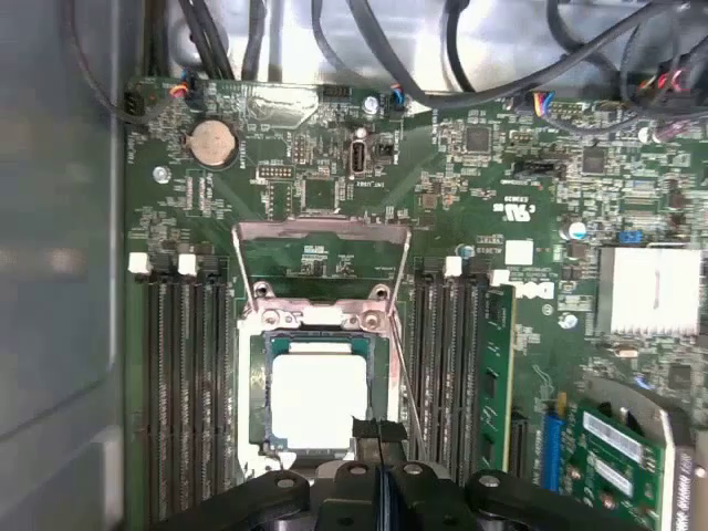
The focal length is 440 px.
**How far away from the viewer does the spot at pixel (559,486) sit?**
206 millimeters

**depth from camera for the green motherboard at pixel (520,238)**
212 millimeters

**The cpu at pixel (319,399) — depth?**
201 millimeters

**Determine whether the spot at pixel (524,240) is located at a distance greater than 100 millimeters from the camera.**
Yes

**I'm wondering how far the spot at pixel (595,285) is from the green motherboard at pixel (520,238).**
46 millimeters

